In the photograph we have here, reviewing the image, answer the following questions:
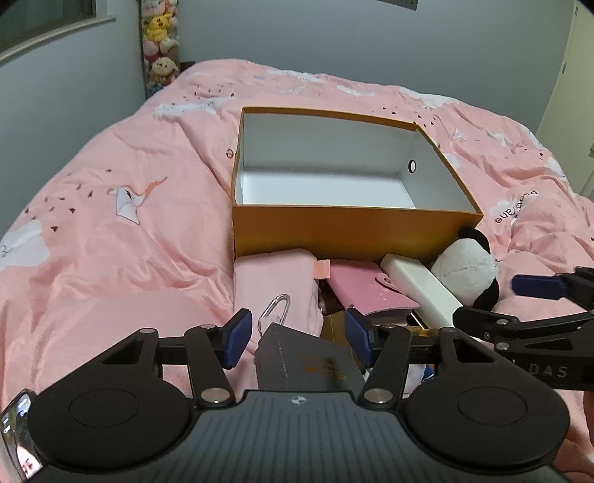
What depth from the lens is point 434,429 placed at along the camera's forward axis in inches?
1.76

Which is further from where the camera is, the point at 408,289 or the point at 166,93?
the point at 166,93

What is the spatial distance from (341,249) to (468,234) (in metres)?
0.168

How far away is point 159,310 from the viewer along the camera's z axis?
0.739 ft

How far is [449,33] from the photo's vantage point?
4.059 feet

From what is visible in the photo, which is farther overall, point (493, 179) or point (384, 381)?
point (493, 179)

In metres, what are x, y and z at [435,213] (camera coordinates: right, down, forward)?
(0.160, -0.041, 0.293)

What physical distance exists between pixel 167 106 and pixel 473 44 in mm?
2012

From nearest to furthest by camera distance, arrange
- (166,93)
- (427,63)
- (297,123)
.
(297,123) < (166,93) < (427,63)

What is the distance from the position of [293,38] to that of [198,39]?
2.145 ft

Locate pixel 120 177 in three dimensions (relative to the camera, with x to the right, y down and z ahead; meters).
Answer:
(-0.290, -0.117, 0.377)

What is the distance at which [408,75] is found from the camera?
5.040 ft

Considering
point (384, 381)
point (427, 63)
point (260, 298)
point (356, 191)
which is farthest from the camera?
point (427, 63)

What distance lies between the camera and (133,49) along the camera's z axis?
115.6 centimetres

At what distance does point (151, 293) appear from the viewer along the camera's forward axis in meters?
0.252

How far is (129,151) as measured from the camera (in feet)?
1.411

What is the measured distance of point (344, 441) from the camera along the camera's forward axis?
0.151ft

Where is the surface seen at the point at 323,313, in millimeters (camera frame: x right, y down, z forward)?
(26, 67, 281)

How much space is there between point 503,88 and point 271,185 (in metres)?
2.227

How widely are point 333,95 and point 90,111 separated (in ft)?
4.314

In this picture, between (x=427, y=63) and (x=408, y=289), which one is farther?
(x=427, y=63)

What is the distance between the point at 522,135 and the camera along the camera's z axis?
2.403 feet

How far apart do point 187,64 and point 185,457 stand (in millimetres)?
2161
